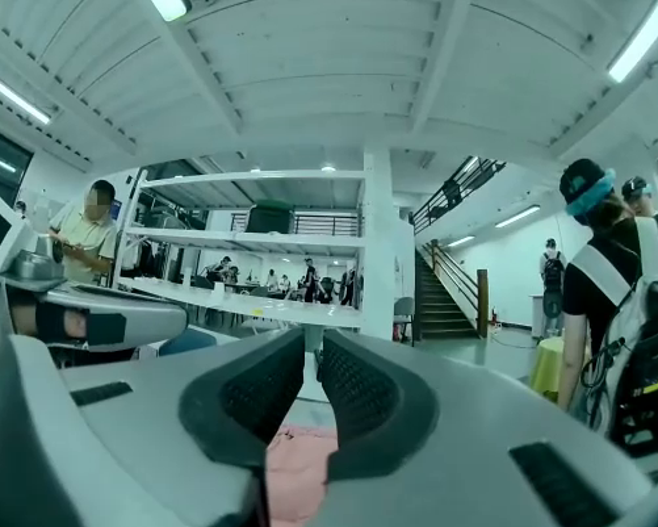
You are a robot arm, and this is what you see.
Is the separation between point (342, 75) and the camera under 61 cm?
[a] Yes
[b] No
[b]
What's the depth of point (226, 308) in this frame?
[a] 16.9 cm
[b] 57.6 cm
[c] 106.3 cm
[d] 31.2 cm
[c]
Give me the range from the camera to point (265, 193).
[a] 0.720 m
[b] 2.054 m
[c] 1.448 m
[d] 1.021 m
[c]
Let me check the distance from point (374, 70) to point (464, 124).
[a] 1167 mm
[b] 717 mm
[a]
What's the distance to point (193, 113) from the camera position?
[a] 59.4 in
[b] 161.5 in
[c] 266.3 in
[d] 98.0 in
[a]
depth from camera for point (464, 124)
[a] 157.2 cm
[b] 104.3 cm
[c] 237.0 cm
[a]
